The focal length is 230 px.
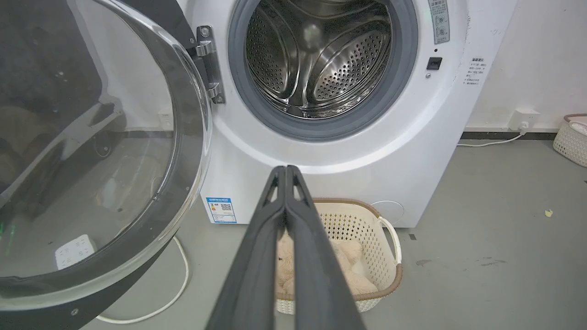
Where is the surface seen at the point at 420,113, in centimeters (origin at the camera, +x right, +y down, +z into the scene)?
(26.1, -9.4, 44.8)

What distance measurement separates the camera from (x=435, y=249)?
2.034ft

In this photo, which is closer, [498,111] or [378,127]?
[378,127]

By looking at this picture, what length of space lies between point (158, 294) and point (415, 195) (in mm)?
689

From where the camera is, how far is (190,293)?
544 millimetres

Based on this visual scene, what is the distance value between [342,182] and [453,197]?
506mm

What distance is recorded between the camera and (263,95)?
18.62 inches

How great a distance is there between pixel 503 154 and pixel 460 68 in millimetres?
882

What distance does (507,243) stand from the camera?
622mm

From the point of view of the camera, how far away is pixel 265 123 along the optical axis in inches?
19.18

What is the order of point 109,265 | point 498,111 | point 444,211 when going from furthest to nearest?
point 498,111 → point 444,211 → point 109,265

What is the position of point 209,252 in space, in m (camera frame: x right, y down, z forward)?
(-0.232, 0.262, 0.632)

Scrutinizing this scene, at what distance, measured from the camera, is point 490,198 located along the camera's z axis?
75.9 cm

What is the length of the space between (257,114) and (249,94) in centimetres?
4.5

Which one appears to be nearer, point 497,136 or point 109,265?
point 109,265

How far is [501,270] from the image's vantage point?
0.561m

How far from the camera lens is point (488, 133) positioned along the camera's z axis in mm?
1023

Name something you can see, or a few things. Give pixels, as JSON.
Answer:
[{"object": "white cable", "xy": [187, 271]}, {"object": "white power strip", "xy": [75, 249]}]
